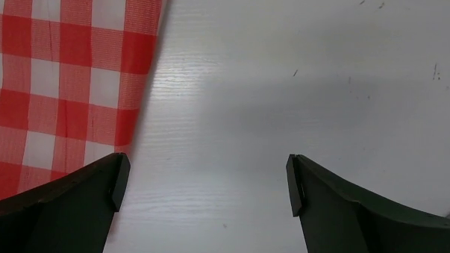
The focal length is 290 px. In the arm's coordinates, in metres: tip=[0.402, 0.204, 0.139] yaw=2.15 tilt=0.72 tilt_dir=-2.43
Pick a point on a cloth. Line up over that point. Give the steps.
Cloth: pixel (67, 16)
Spot straight below the gripper: (227, 124)
Gap right in the picture ≈ -0.133 m
Gap up in the picture ≈ 0.091 m
Picture right, in the arm's axes = (cos(yaw), sin(yaw)) = (cos(2.15), sin(2.15)) = (-0.547, 0.837)
Picture up, in the arm's axes = (-sin(yaw), cos(yaw)) = (-0.837, -0.547)
Move = gap right × picture right + gap up × picture up = -0.133 × (-0.547, 0.837) + 0.091 × (-0.837, -0.547) = (-0.003, -0.161) m
Target = tip + move = (0.402, 0.204) + (-0.003, -0.161) = (0.399, 0.043) m
Length of the move = √((-0.003)² + (-0.161)²) = 0.161 m
Lined up before moving (within 0.02 m)? 0.161 ≥ 0.02, so no
